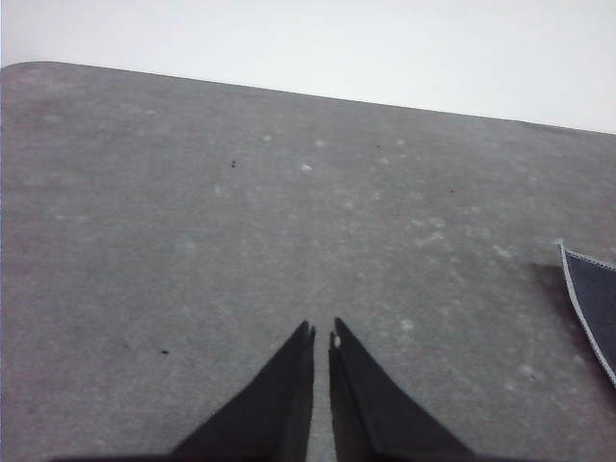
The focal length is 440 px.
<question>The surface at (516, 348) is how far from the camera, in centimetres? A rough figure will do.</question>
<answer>30 cm</answer>
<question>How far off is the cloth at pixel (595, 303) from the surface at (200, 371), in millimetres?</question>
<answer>296 mm</answer>
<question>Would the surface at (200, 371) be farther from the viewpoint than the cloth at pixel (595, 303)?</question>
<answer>nope</answer>
